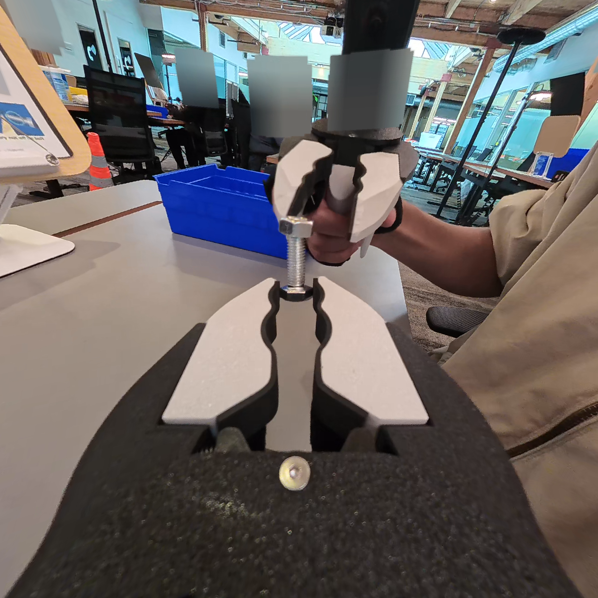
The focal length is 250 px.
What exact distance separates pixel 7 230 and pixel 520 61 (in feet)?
26.587

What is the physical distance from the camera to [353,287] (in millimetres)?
427

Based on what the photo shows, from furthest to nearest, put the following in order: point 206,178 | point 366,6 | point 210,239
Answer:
point 206,178 > point 210,239 > point 366,6

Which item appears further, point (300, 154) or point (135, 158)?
point (135, 158)

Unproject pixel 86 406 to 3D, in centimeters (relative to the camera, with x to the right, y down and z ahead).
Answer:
(-17.6, 8.9, 20.7)

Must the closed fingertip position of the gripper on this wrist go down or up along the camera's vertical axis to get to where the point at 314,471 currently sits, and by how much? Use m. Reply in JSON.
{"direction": "down", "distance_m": 0.043}

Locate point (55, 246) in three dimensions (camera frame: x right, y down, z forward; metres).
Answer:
(-0.379, -0.082, 0.391)

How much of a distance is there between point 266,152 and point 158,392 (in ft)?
7.448

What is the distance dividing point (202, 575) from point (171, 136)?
4315 mm

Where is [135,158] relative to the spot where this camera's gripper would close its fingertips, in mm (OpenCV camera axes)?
(-1609, -1374, 2335)

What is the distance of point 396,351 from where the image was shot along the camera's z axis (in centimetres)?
8.3

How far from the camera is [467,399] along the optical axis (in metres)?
0.067

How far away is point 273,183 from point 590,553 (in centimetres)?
33.5

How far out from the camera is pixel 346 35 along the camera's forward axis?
0.555ft

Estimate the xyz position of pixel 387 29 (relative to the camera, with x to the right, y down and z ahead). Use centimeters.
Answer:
(5.7, -17.3, 16.1)

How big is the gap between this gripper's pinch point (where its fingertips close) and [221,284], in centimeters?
26.1

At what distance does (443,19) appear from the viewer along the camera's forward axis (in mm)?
4834

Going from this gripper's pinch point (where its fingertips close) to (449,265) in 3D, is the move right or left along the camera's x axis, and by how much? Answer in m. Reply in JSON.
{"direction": "right", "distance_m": 0.223}

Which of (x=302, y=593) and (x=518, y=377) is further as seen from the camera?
(x=518, y=377)

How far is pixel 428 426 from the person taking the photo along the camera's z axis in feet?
0.201

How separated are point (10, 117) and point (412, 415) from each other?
50.7cm

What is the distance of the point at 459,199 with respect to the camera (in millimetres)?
4360

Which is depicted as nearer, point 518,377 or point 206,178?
point 518,377

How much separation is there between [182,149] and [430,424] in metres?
4.750

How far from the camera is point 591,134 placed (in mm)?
3279

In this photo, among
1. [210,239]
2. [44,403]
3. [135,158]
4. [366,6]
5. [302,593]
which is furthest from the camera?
[135,158]

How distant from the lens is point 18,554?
0.139m
